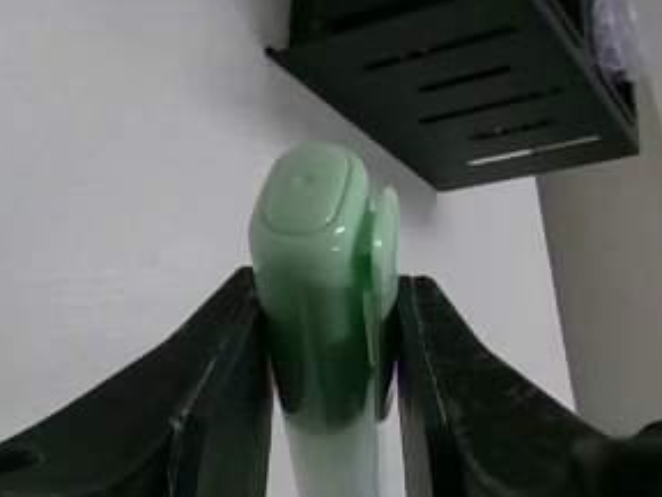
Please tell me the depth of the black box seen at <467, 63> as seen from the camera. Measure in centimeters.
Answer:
42.2 cm
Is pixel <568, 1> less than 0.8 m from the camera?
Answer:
Yep
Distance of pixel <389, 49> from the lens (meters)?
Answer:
0.415 m
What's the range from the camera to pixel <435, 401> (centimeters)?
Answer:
9.0 cm
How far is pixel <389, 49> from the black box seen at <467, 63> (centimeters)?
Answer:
3.9 cm
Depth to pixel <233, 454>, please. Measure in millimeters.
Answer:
106 mm
